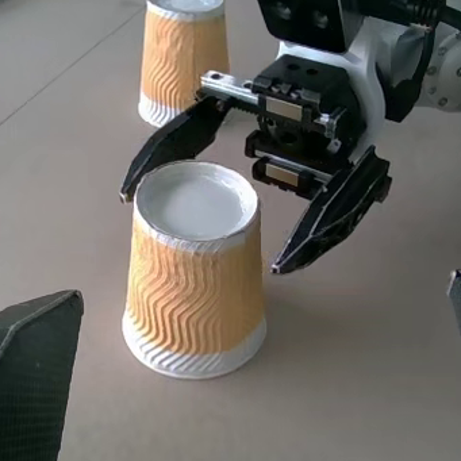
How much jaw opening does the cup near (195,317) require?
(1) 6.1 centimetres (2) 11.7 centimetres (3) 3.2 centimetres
1
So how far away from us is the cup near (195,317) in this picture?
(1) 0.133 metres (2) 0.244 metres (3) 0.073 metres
2
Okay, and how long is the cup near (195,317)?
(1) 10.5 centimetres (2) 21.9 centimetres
1
